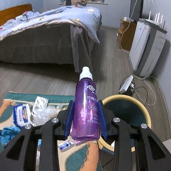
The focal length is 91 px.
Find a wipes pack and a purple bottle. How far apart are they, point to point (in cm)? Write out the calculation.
Wipes pack: pixel (21, 115), depth ≈ 27.7 cm
Purple bottle: pixel (86, 110), depth ≈ 10.1 cm
Difference in the image plane ≈ 27.8 cm
Depth difference = 27.7 − 10.1 = 17.6 cm
Total distance = √(difference in the image plane² + depth difference²) = √(27.8² + 17.6²) = 32.9 cm
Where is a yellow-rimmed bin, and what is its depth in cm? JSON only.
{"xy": [128, 101], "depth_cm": 38.9}
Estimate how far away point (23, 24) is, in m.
0.687
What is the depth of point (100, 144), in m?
0.252
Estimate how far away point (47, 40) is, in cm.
65.6
